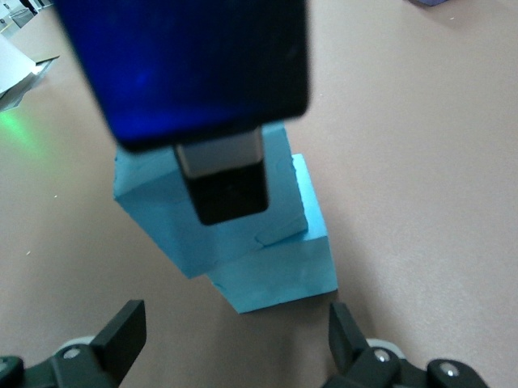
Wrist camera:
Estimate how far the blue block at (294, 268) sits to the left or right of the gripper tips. 1.1 inches to the right
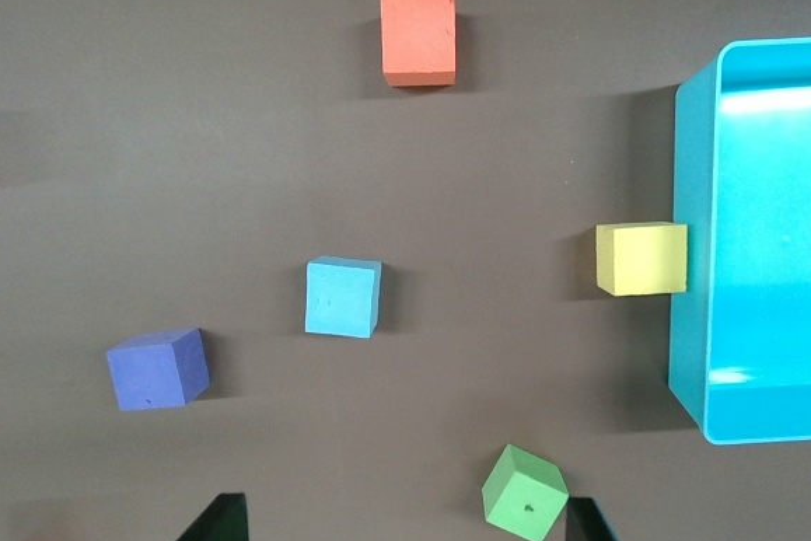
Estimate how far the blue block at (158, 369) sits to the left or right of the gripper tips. 9.8 inches to the left
